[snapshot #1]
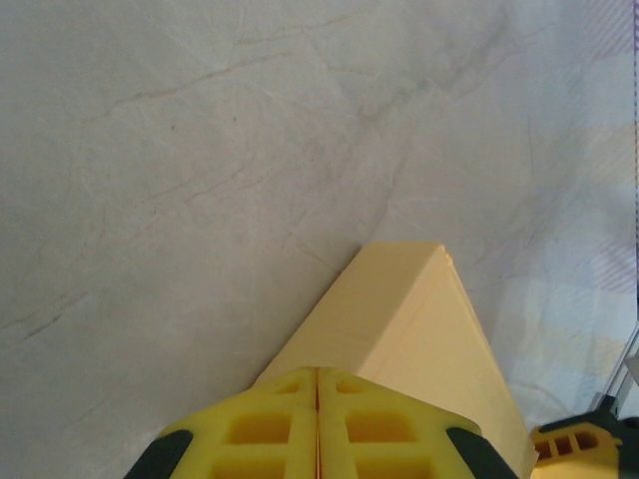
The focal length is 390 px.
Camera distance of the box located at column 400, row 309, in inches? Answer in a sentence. The box located at column 400, row 309 lies at roughly 5.0 inches from the camera.
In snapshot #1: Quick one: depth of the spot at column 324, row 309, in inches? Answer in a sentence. Looking through the camera, the spot at column 324, row 309 is about 5.9 inches away.
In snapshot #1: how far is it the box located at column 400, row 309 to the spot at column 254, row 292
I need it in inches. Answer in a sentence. A straight line from the box located at column 400, row 309 to the spot at column 254, row 292 would be 2.0 inches long.
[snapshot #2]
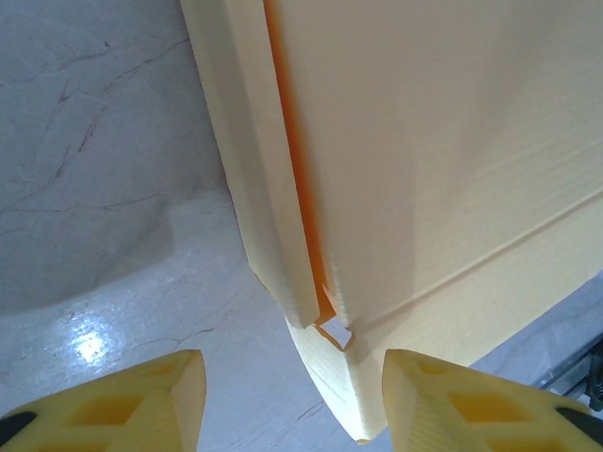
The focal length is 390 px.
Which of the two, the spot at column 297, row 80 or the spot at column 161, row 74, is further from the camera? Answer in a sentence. Between the spot at column 297, row 80 and the spot at column 161, row 74, the one lying at greater depth is the spot at column 161, row 74.
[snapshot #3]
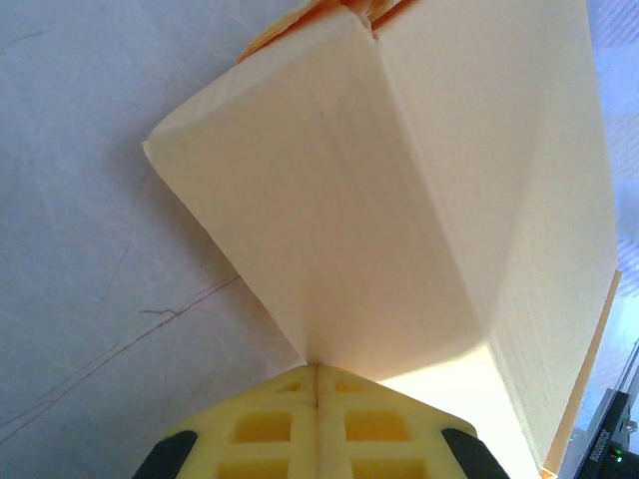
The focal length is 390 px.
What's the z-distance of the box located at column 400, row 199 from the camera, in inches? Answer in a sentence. From the lens, the box located at column 400, row 199 is about 2.8 inches away.
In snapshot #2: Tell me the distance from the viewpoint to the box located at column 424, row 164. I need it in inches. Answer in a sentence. The camera sees the box located at column 424, row 164 at a depth of 3.6 inches.
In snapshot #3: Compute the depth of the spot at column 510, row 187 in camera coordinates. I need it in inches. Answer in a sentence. The estimated depth of the spot at column 510, row 187 from the camera is 3.7 inches.
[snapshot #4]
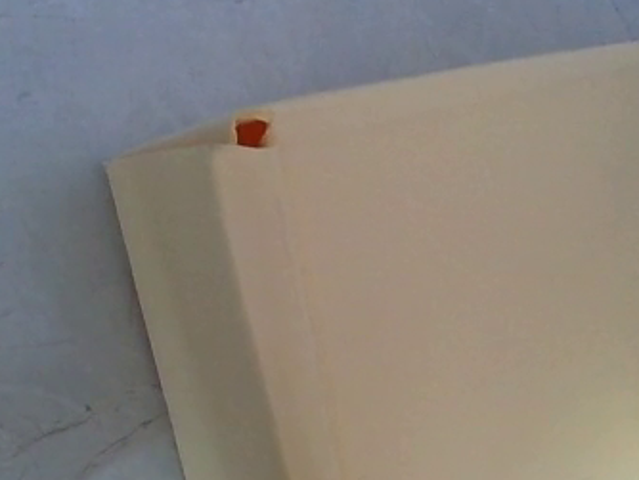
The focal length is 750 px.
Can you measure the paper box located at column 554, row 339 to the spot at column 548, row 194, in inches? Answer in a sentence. The vector from the paper box located at column 554, row 339 to the spot at column 548, row 194 has a length of 0.9 inches.
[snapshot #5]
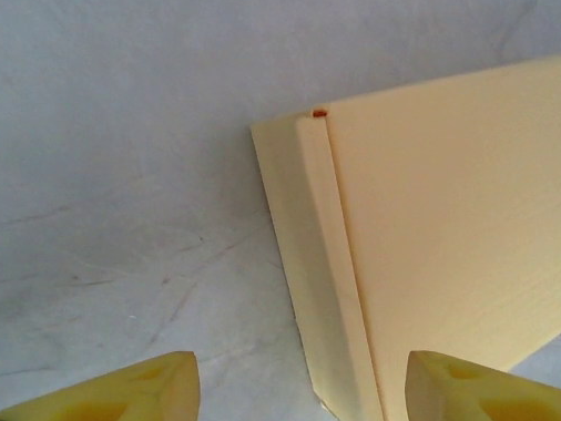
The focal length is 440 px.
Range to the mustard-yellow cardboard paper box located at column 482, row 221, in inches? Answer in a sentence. The scene depth at the mustard-yellow cardboard paper box located at column 482, row 221 is 5.3 inches.
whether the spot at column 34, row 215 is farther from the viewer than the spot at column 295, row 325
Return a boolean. False
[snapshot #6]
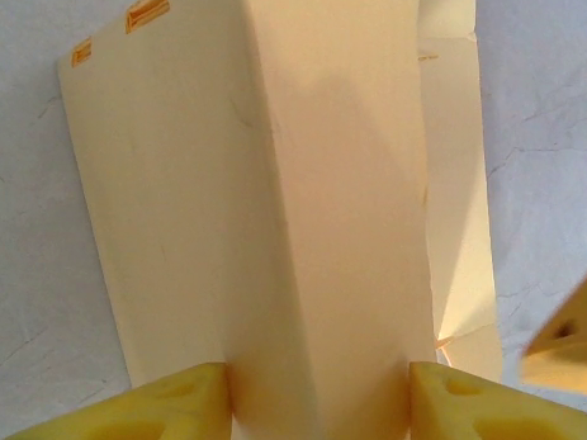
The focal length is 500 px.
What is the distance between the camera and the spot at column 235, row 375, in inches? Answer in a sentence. Along the camera's viewing axis, the spot at column 235, row 375 is 3.6 inches out.
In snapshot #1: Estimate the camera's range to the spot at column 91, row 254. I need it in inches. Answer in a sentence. The spot at column 91, row 254 appears at a camera distance of 4.1 inches.
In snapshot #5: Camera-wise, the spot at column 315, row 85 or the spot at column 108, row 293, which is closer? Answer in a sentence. Between the spot at column 108, row 293 and the spot at column 315, row 85, the nearer to the camera turns out to be the spot at column 108, row 293.
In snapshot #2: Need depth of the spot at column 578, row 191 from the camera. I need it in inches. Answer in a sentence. In camera coordinates, the spot at column 578, row 191 has a depth of 5.1 inches.
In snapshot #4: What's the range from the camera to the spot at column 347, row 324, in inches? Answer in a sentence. Seen from the camera, the spot at column 347, row 324 lies at a depth of 3.5 inches.
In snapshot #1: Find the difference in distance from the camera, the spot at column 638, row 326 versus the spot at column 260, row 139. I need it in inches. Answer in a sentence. The depth offset of the spot at column 638, row 326 relative to the spot at column 260, row 139 is 15.6 inches.
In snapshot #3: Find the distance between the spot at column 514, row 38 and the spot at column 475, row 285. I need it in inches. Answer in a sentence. The distance of the spot at column 514, row 38 from the spot at column 475, row 285 is about 2.5 inches.
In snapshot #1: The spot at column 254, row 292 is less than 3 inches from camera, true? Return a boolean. False
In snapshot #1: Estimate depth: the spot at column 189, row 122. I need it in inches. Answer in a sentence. Seen from the camera, the spot at column 189, row 122 lies at a depth of 4.7 inches.
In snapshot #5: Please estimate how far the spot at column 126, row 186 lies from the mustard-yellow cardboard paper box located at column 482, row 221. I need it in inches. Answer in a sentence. Between the spot at column 126, row 186 and the mustard-yellow cardboard paper box located at column 482, row 221, the distance is 4.3 inches.
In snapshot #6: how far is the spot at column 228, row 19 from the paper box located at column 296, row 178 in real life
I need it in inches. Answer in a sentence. The distance from the paper box located at column 296, row 178 to the spot at column 228, row 19 is 0.9 inches.
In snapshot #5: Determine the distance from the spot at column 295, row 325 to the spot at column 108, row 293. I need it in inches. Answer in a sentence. The Euclidean distance from the spot at column 295, row 325 to the spot at column 108, row 293 measures 2.6 inches.
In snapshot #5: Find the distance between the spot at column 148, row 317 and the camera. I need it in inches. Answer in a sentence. The spot at column 148, row 317 is at a depth of 5.3 inches.
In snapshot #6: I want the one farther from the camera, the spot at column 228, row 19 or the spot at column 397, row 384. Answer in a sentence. Of the spot at column 228, row 19 and the spot at column 397, row 384, the one with the larger depth is the spot at column 397, row 384.
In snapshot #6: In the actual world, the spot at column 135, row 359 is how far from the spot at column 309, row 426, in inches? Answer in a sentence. From the spot at column 135, row 359 to the spot at column 309, row 426 it is 3.4 inches.
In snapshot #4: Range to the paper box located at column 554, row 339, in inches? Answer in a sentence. From the lens, the paper box located at column 554, row 339 is about 4.4 inches away.
